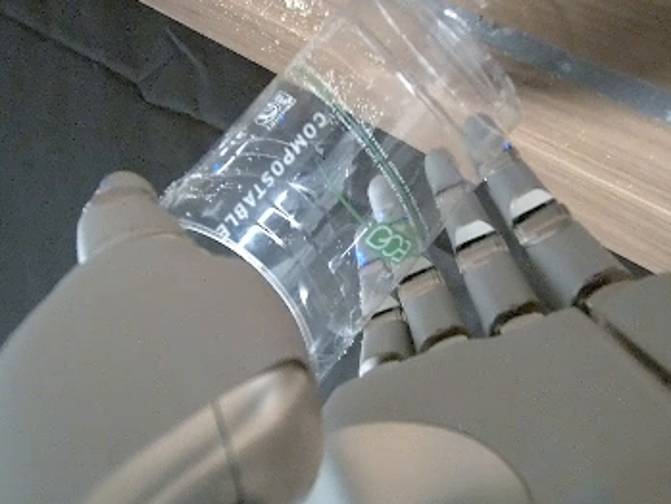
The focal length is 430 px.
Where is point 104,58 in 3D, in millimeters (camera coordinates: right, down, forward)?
(-324, -254, 634)

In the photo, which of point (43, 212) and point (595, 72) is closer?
point (595, 72)

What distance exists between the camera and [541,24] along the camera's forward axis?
0.123 meters

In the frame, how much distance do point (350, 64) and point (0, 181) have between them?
0.799m

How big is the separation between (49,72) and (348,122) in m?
0.750

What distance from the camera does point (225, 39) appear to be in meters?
0.469

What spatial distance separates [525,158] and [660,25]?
160 mm

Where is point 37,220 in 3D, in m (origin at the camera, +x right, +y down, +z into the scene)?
(-0.433, -0.045, 0.674)

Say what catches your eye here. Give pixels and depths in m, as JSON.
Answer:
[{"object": "empty cup", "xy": [345, 147], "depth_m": 0.115}]

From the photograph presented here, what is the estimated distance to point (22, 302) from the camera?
26.61 inches

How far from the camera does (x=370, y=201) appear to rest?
115 millimetres

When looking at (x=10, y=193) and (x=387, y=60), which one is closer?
(x=387, y=60)

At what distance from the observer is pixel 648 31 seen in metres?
0.100

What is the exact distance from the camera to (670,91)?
11.6 cm

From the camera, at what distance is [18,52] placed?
2.368 feet

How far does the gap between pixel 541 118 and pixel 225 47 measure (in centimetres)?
45.7

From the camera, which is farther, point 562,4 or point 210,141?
point 210,141

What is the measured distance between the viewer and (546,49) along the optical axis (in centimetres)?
13.3
